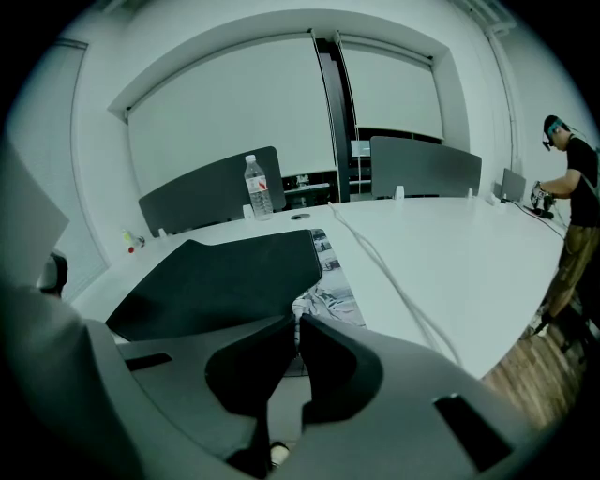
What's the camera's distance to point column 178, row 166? 23.6 in
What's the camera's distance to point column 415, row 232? 10.4 in
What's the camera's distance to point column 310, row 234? 12.8 in
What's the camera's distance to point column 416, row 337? 3.8 in
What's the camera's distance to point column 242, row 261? 9.8 in
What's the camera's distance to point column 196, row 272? 8.7 in
